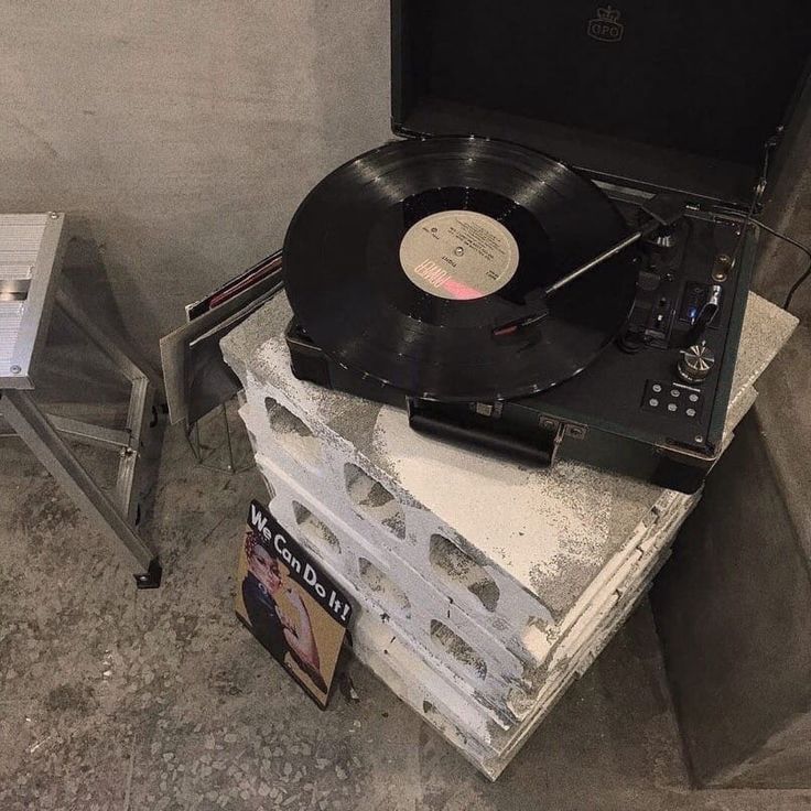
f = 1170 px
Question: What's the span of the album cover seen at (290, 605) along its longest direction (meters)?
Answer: 0.23 m or so.

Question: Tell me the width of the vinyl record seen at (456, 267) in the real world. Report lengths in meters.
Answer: Around 0.29 m across.

